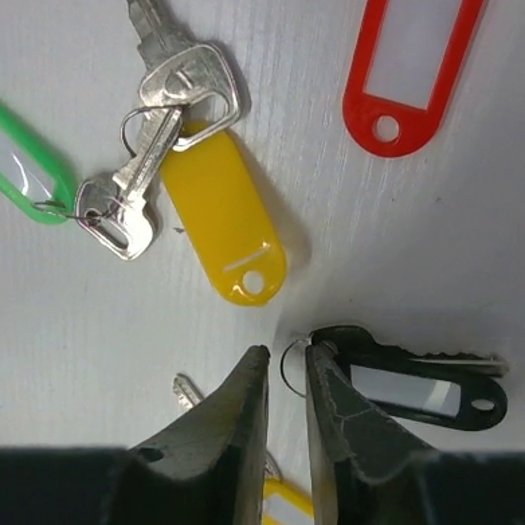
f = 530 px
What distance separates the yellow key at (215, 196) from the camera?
Looks like 13.2 centimeters.
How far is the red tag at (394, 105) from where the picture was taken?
Close to 11.4 centimeters.
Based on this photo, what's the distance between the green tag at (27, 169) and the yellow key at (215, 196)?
About 6.1 centimeters, straight-line.
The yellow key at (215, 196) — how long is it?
4.3 centimeters.
